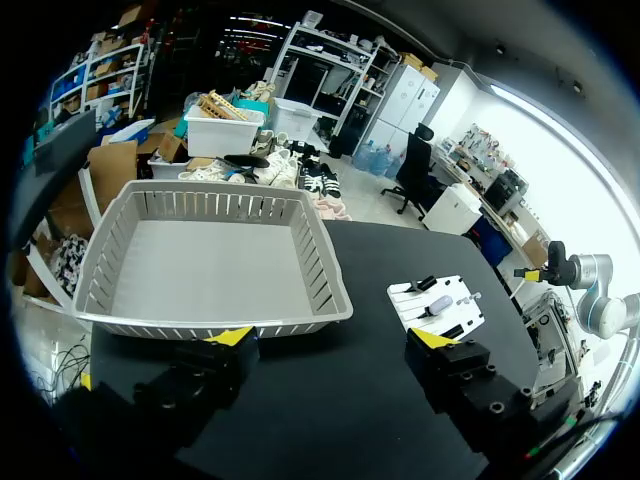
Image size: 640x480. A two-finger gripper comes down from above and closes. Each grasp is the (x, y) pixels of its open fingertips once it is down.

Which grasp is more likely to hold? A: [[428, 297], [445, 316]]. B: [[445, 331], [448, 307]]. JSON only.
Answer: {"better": "A", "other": "slips"}

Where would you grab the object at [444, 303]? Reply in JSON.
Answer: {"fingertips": [[429, 299], [440, 318]]}

